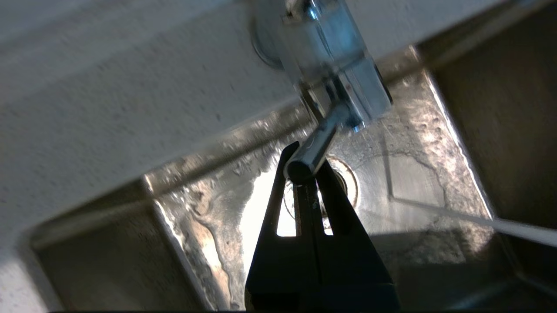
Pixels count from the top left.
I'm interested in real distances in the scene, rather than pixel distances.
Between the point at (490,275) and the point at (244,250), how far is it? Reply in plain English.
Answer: It's about 394 mm.
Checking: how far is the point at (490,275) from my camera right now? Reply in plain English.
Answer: It's 443 mm away.
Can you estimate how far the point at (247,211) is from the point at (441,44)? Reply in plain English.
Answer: It's about 365 mm.
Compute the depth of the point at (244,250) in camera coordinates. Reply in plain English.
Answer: Maybe 468 mm.
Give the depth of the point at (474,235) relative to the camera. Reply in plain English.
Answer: 449 mm from the camera.
